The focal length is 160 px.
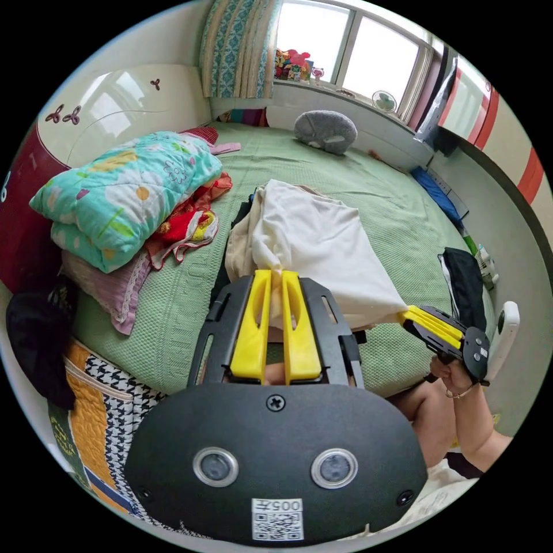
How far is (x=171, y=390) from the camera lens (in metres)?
0.248

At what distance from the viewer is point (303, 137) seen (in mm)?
899

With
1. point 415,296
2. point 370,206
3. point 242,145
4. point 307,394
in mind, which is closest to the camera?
point 307,394

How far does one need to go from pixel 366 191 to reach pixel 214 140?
3.103 feet

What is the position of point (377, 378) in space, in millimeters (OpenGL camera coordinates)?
(245, -245, -316)

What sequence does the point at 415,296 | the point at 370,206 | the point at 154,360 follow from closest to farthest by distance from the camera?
the point at 154,360 < the point at 415,296 < the point at 370,206

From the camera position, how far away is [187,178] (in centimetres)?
33.6

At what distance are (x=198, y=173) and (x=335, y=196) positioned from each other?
50.4cm

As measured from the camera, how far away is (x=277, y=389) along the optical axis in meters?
0.052

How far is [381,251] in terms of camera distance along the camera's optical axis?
483 millimetres

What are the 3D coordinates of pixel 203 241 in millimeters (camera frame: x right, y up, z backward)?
(-199, 103, -394)

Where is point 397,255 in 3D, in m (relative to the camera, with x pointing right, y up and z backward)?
(0.432, 0.089, -0.493)

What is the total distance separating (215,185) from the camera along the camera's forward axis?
503mm

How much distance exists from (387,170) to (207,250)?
1571 millimetres

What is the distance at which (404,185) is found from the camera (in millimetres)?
926

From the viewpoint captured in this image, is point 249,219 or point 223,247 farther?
point 223,247

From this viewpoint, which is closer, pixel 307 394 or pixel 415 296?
pixel 307 394

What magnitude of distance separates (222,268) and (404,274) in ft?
1.857

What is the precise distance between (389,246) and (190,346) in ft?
2.197

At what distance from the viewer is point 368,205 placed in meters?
0.604

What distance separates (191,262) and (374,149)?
1.871 metres

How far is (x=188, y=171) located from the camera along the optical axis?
0.330 metres

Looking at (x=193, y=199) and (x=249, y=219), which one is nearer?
(x=249, y=219)
